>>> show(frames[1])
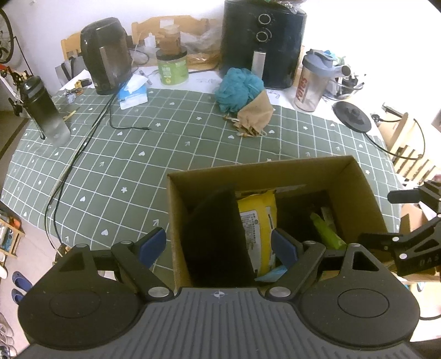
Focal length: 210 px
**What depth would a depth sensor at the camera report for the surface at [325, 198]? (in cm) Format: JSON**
{"estimate_cm": 31.5}

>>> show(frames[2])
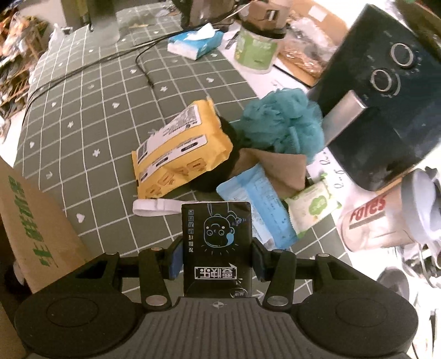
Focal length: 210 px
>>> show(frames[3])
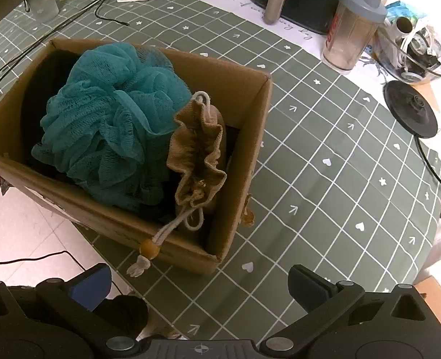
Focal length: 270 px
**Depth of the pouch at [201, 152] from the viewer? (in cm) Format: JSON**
{"estimate_cm": 16.2}

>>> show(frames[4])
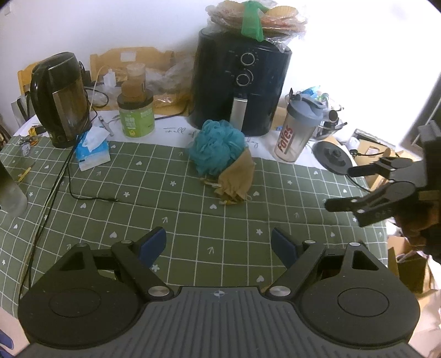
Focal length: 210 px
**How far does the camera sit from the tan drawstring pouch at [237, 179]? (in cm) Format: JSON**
{"estimate_cm": 44.1}

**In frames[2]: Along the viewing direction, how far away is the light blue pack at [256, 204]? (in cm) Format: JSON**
{"estimate_cm": 26.0}

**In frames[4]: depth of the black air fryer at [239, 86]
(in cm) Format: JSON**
{"estimate_cm": 43.2}

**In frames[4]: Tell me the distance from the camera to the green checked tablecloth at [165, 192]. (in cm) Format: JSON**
{"estimate_cm": 41.7}

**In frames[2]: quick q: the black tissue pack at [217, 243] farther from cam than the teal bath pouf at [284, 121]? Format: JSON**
{"estimate": false}

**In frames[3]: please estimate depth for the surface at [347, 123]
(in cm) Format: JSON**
{"estimate_cm": 41.2}

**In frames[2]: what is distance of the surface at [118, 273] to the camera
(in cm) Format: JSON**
{"estimate_cm": 7.8}

